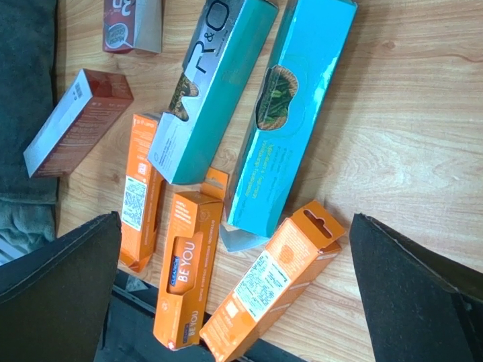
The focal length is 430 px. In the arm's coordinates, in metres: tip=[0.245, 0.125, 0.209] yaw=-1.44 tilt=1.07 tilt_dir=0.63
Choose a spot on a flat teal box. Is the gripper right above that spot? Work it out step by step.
Flat teal box: pixel (296, 104)
Where the gripper would land: (425, 194)
Offset right in the image ≈ -0.076 m
Offset up in the image ≈ 0.065 m
Image right, in the arm's axes = (cos(yaw), sin(yaw)) = (cos(-1.44), sin(-1.44)) = (0.130, -0.991)
Image up, in the arm's axes = (-sin(yaw), cos(yaw)) = (0.991, 0.130)
Move = offset right · image right + offset up · image up = -0.076 · (0.130, -0.991) + 0.065 · (0.991, 0.130) = (0.055, 0.084) m
New position = tip + move = (0.245, 0.125) + (0.055, 0.084) = (0.300, 0.209) m
Length of the move = √(0.055² + 0.084²) = 0.100 m
Lined up (within 0.02 m)? 0.100 ≥ 0.02, so no
